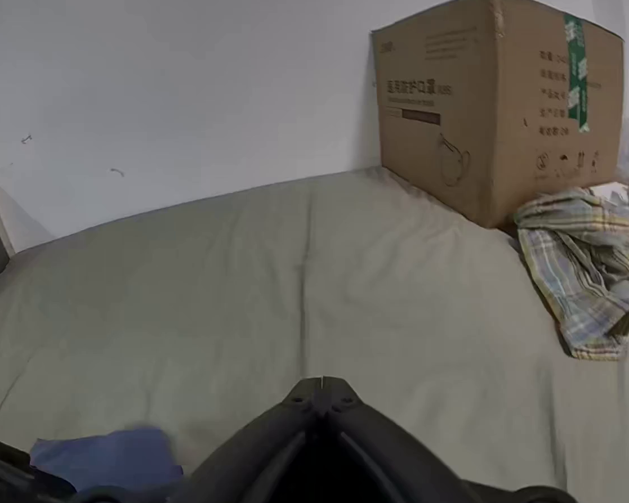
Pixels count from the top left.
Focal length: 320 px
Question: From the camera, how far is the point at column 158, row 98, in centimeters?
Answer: 86.6cm or so.

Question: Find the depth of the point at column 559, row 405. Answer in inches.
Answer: Around 9.5in.

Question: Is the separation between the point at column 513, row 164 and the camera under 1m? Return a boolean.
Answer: true

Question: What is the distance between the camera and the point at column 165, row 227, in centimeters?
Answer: 82.8cm from the camera.

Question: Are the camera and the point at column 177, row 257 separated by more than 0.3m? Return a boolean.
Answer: true

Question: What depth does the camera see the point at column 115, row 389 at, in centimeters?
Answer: I'd say 33.6cm.

